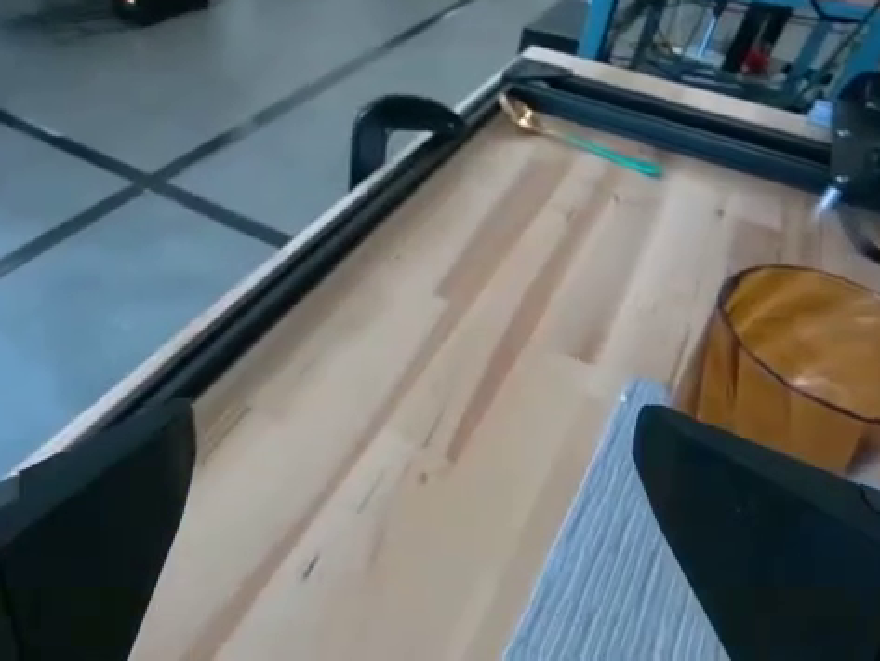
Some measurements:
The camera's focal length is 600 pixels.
Measured from the fingertips, the amber cup at (825, 375) is 26.8 cm away.
